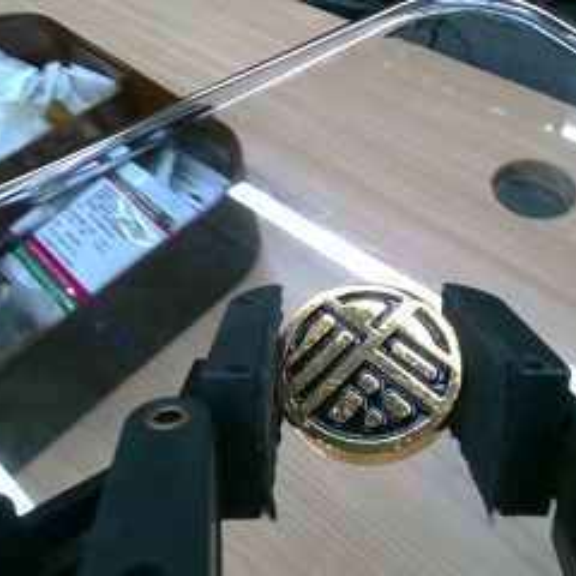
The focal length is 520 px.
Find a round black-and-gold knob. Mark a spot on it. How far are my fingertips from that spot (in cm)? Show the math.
Where the fingertips would meet: at (357, 318), depth ≈ 11.2 cm
Round black-and-gold knob: at (368, 382), depth ≈ 8.7 cm
Ahead = object depth - fingertip depth = 8.7 - 11.2 = -2.5 cm
Right of the fingertips ≈ 0.0 cm
Down from the fingertips ≈ 0.9 cm
Straight-line distance = sqrt(ahead^2 + right^2 + down^2) = sqrt((-2.5)^2 + 0.0^2 + 0.9^2) = 2.7 cm
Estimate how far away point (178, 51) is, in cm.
42.1
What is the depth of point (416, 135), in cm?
34.7
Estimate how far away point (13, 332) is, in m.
0.213
